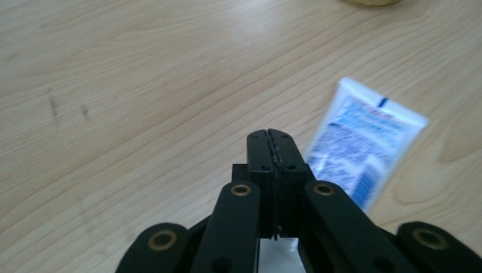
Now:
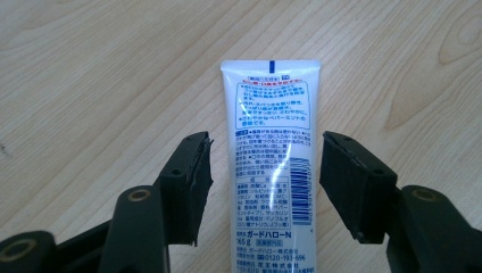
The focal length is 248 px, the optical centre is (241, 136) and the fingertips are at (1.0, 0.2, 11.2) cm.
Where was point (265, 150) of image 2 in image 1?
[346, 146]
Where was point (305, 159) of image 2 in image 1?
[377, 171]
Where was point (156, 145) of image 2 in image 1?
[222, 134]
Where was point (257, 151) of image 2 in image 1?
[339, 143]
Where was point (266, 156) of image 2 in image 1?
[345, 150]
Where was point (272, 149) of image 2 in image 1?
[352, 149]
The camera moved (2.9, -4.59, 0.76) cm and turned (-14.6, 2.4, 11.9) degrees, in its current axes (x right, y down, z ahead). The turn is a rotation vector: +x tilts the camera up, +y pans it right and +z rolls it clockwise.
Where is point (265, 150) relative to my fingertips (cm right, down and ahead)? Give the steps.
In image 1: (346, 146)
Lens distortion: small
Corrected for the turn = (346, 146) rotated by (14.6, -2.4, -11.9) degrees = (330, 61)
Disparity in y = 61 − 150 = -89 px
Pixels from centre = 61 − 136 = -75 px
Depth = (focal length × move down − pixels from centre × move ahead) / disparity = (248 × (-4.59) − (-75) × 0.76) / (-89) = (-1138.32 − (-57)) / (-89) = -1081.32 / (-89) = 12.1 cm
Right of the camera = (x − centre x) × depth / focal length = (265 − 241) × 12.1 / 248 = 1.2 cm
Down from the camera = (y − centre y) × depth / focal length = (150 − 136) × 12.1 / 248 = 0.7 cm
Offset = (right, down, depth) − fingertips = (1.2, 0.7, 12.1) − (1.0, 0.2, 11.2) = (0.2, 0.5, 0.9) cm
Is that point where the fingertips would close? maybe
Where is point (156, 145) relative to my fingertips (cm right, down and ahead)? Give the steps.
In image 1: (222, 134)
Lens distortion: small
Corrected for the turn = (222, 134) rotated by (14.6, -2.4, -11.9) degrees = (204, 75)
Disparity in y = 75 − 145 = -70 px
Pixels from centre = 75 − 136 = -61 px
Depth = (focal length × move down − pixels from centre × move ahead) / disparity = (248 × (-4.59) − (-61) × 0.76) / (-70) = (-1138.32 − (-46.36)) / (-70) = -1091.96 / (-70) = 15.6 cm
Right of the camera = (x − centre x) × depth / focal length = (156 − 241) × 15.6 / 248 = -5.3 cm
Down from the camera = (y − centre y) × depth / focal length = (145 − 136) × 15.6 / 248 = 0.6 cm
Offset = (right, down, depth) − fingertips = (-5.3, 0.6, 15.6) − (1.0, 0.2, 11.2) = (-6.3, 0.4, 4.4) cm
Is that point where the fingertips would close? no
